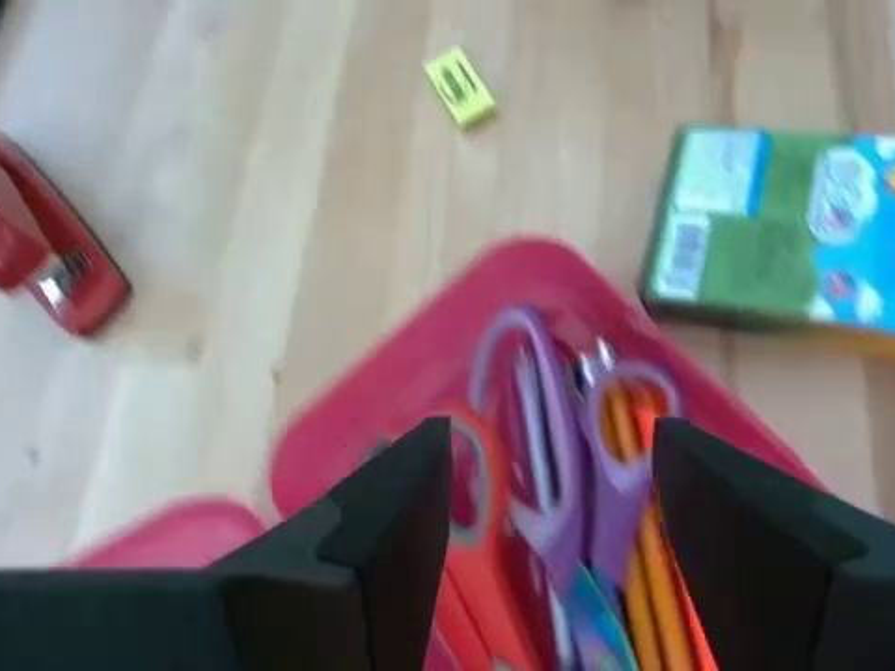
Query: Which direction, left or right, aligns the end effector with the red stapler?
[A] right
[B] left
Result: B
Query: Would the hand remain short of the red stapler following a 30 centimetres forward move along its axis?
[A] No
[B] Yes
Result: A
